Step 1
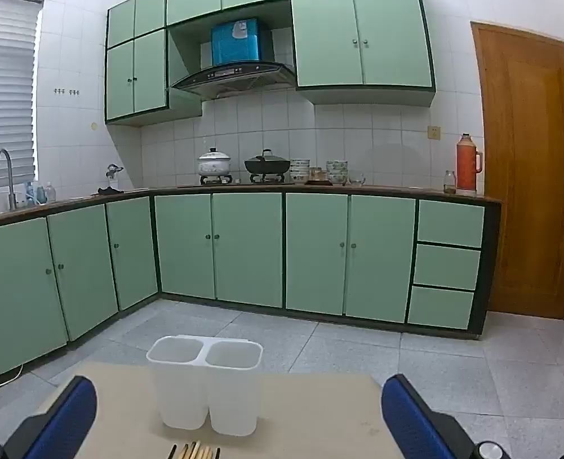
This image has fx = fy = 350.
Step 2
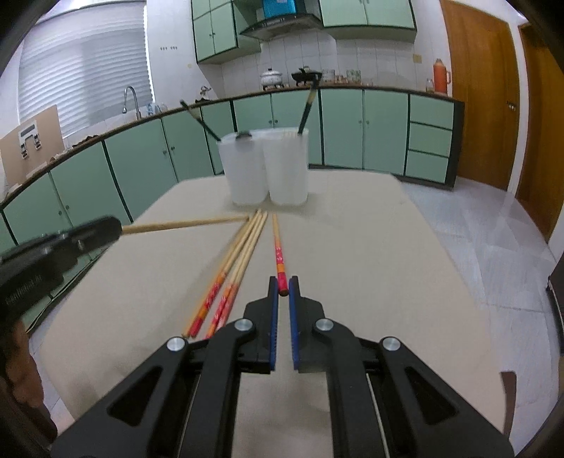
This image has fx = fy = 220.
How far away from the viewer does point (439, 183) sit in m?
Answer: about 1.42m
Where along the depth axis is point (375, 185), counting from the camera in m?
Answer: about 0.41m
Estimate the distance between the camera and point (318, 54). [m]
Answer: about 1.67m
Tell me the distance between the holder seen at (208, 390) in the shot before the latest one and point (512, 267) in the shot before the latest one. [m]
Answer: about 2.36m
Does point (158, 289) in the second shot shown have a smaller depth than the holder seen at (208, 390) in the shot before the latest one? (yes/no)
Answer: yes
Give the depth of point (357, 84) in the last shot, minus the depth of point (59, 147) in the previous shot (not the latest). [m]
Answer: -0.67m
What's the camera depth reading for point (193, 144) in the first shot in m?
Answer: about 2.67m
